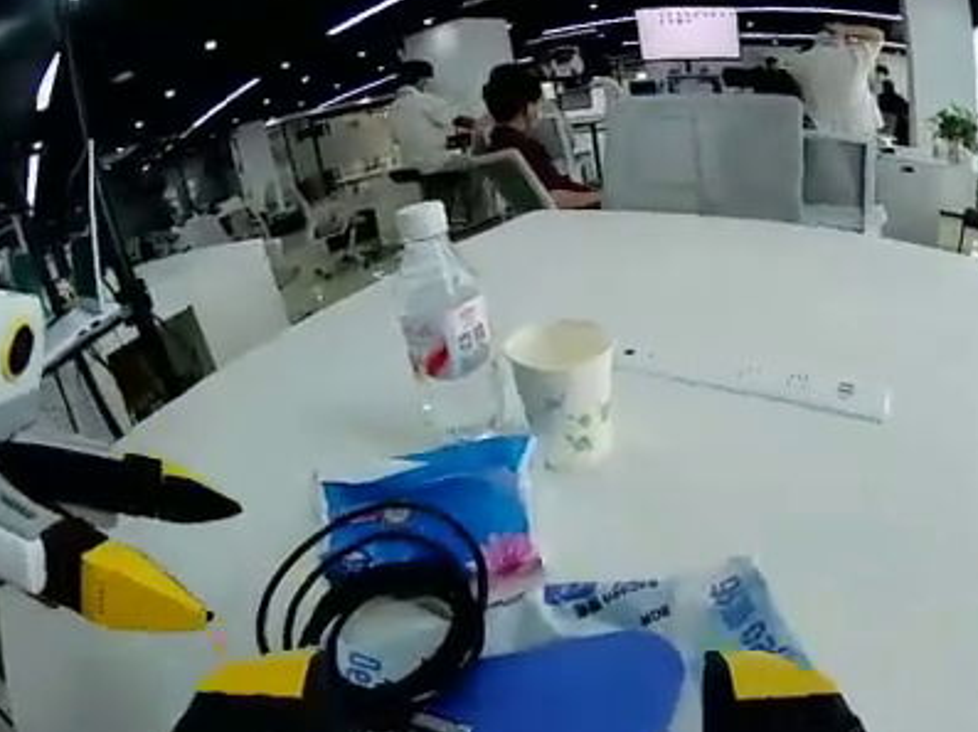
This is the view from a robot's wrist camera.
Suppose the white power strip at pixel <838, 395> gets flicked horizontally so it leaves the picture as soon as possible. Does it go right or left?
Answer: right
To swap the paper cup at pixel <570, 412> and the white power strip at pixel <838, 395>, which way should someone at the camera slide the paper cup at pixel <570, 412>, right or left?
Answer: right
